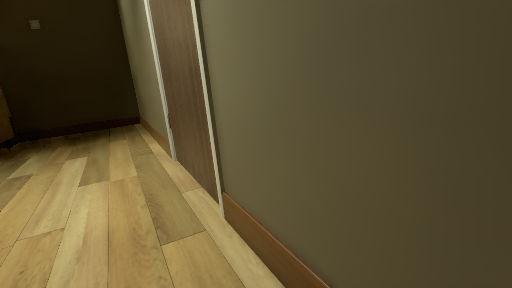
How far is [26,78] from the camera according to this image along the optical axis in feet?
9.62

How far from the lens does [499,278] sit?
0.24 metres

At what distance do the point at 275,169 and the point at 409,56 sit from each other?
34.7cm

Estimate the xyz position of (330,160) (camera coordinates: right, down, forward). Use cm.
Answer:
(11.2, 2.5, 41.3)

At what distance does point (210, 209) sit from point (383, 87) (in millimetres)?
830

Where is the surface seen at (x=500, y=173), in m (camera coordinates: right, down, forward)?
(0.202, 0.024, 0.227)

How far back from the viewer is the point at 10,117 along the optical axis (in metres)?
2.89

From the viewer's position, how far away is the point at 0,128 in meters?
2.41

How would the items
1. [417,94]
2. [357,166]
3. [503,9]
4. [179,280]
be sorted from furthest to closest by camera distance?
[179,280] → [357,166] → [417,94] → [503,9]

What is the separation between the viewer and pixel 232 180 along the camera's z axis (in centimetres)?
82.7

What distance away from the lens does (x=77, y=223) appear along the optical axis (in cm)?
101.0

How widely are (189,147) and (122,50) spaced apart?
8.683 feet

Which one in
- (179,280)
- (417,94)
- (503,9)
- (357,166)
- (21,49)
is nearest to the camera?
(503,9)

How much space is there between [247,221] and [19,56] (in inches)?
135.12

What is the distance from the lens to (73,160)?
195.5cm

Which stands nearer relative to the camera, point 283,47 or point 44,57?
point 283,47

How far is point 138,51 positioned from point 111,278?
2.03 metres

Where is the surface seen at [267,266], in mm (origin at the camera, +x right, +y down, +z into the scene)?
(28, 302, 679)

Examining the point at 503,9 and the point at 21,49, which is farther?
the point at 21,49

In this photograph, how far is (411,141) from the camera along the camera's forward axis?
29.1 cm

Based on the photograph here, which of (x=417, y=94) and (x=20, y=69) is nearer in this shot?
(x=417, y=94)

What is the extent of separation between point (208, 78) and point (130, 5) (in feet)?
5.92

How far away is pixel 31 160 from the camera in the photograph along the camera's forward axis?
208.3 centimetres
